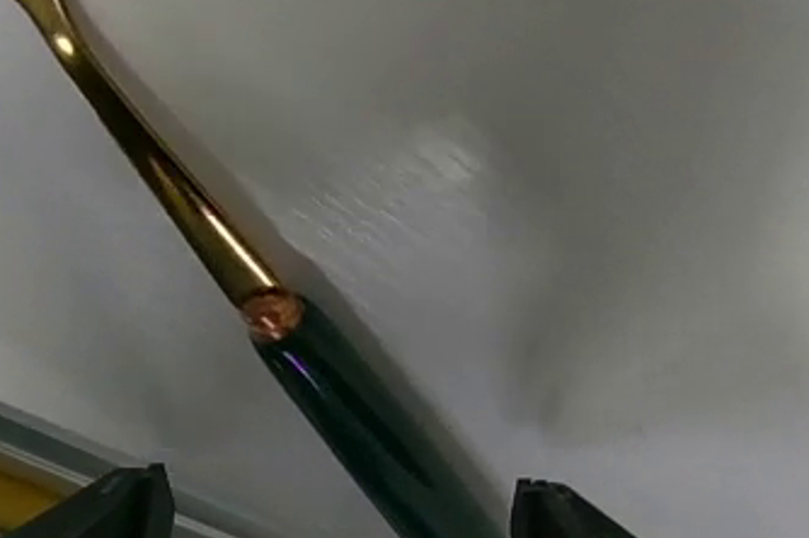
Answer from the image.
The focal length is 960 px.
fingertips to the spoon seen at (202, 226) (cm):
5.0
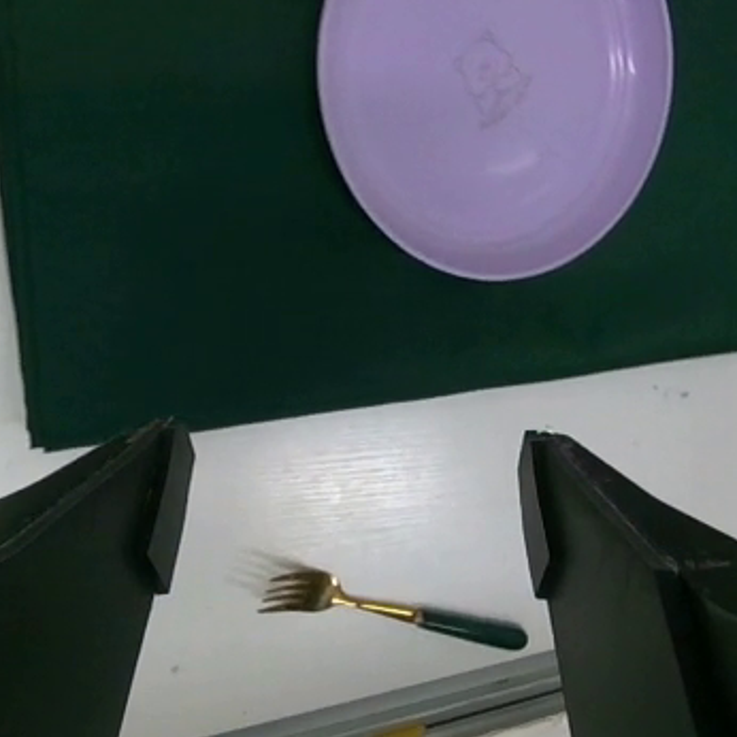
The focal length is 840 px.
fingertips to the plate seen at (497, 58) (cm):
32.1
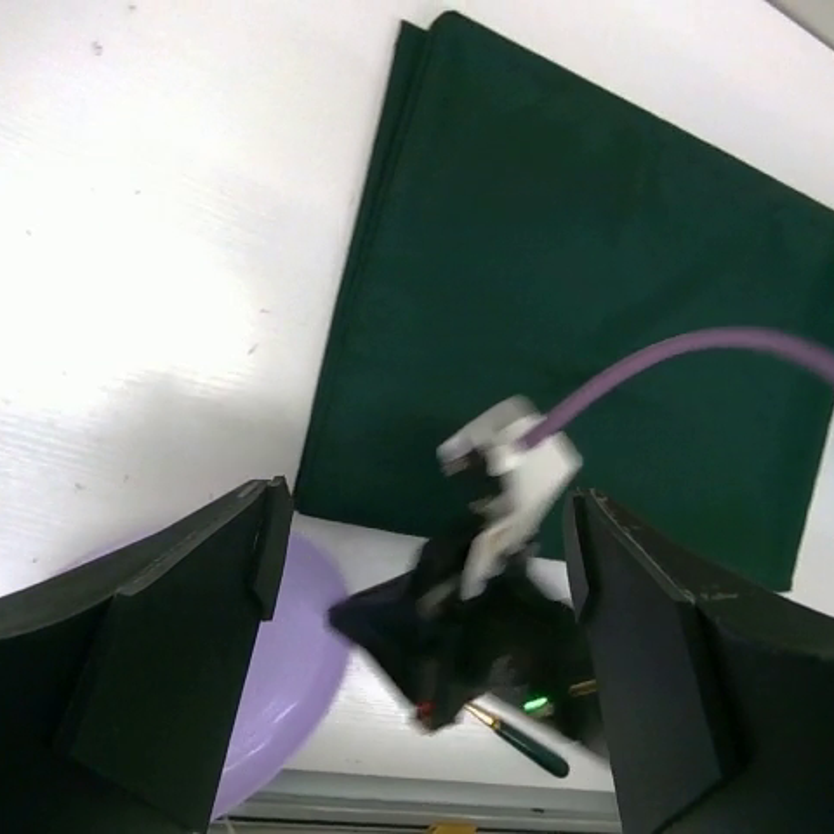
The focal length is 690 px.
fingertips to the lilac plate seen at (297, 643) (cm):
32.9
